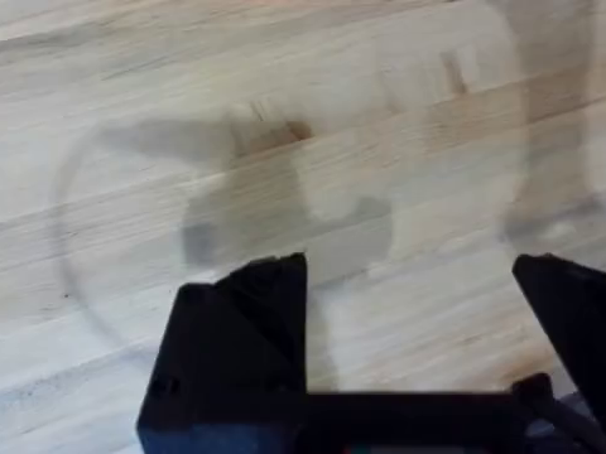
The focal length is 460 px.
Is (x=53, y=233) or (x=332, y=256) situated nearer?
(x=53, y=233)

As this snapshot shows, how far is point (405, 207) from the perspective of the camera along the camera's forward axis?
0.46 meters

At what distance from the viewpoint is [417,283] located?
46.9cm

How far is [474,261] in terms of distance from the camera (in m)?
0.48

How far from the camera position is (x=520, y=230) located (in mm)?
487

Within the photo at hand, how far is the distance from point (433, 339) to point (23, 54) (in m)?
0.46

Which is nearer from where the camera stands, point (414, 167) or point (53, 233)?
point (53, 233)

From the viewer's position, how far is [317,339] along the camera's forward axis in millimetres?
454

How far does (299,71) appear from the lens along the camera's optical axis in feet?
1.38

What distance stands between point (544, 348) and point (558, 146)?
8.76 inches

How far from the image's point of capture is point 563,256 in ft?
1.64

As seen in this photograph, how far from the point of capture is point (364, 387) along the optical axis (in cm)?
47.0

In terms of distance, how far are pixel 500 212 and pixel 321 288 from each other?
20.6cm

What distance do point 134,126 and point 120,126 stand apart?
1.1 centimetres

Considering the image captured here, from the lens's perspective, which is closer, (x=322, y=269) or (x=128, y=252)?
(x=128, y=252)

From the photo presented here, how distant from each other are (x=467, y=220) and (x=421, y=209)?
5.4 cm

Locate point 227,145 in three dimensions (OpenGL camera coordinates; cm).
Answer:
(-6.7, 7.3, -41.6)

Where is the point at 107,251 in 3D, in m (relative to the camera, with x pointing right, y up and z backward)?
(-0.171, -0.022, -0.405)

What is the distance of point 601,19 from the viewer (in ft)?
1.57

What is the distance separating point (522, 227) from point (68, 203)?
443 mm

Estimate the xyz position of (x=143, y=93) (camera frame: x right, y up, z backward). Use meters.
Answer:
(-0.137, 0.114, -0.397)
